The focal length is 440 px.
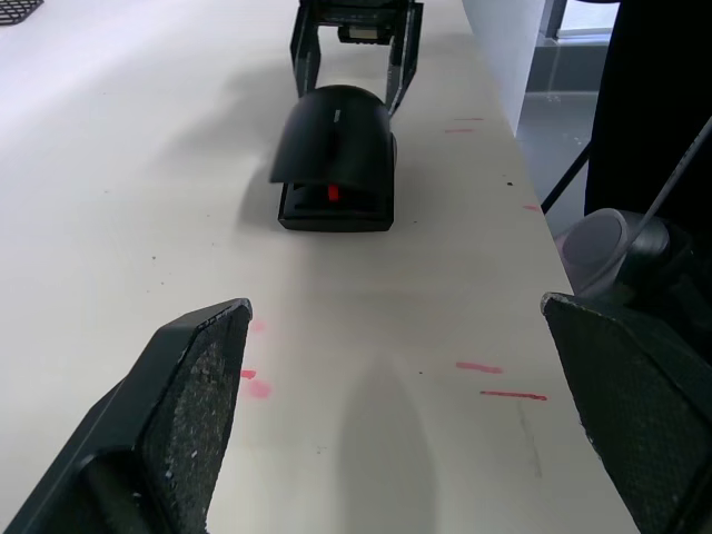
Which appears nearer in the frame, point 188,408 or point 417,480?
point 188,408

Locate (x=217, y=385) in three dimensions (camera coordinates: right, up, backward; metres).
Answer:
(-0.026, -0.022, -0.080)

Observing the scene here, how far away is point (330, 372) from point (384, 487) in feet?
0.15

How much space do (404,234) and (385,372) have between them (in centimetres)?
8.6

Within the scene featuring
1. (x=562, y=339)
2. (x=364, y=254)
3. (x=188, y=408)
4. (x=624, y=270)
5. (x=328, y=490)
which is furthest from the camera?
(x=624, y=270)

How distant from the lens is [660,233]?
1.201 feet

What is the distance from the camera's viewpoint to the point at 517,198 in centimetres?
25.1

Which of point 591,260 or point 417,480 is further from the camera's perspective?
point 591,260

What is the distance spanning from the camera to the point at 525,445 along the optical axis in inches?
5.68

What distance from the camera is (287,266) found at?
0.22 meters

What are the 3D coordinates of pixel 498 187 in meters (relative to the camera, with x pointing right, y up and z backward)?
(0.083, 0.046, -0.259)

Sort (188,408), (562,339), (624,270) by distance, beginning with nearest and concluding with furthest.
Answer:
1. (188,408)
2. (562,339)
3. (624,270)

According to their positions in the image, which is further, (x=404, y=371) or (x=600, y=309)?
(x=404, y=371)

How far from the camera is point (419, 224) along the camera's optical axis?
23.7 cm

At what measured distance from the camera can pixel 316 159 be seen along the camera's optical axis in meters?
0.21

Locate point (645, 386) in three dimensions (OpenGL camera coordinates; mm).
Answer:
(45, -19, -68)

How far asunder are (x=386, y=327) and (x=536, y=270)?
8.0 cm

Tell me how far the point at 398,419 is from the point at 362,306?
5.5cm

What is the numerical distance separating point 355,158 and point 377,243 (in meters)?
0.04

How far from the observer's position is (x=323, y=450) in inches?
5.78

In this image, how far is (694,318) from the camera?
0.998 feet

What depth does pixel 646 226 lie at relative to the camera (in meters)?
0.38

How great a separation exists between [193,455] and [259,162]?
24.2cm
